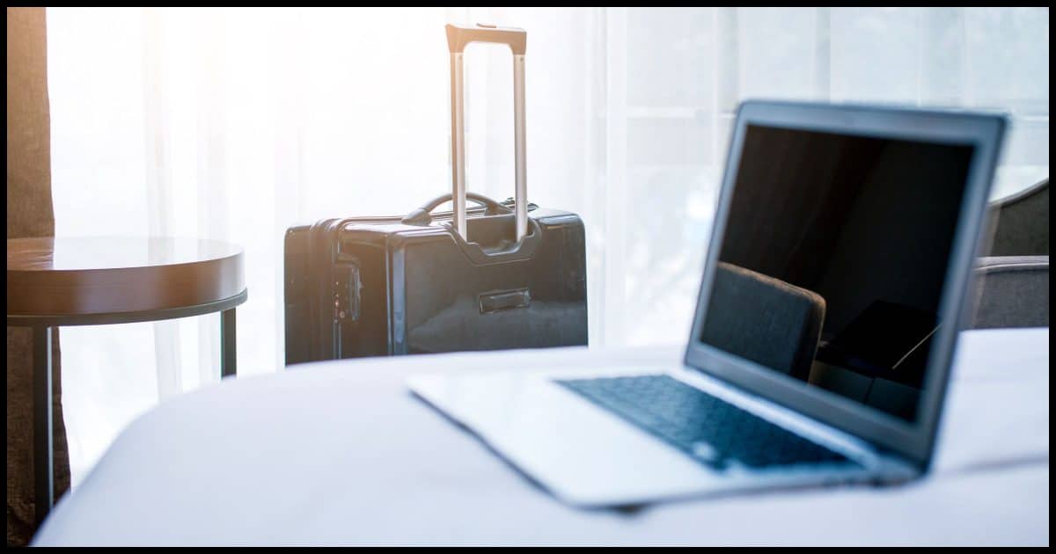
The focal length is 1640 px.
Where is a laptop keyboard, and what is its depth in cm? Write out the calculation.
Pixel: (699, 423)
Edges: (558, 381), (849, 461)
Size in pixels = sqrt((849 - 558)^2 + (461 - 381)^2) = 302 px
True size: about 22.0 cm
Depth = focal length * true size / size in pixels = 1640 * 22.0 / 302 = 119.5 cm
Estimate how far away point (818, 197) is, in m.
1.307
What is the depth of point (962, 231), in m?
1.157
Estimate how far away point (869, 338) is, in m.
1.255
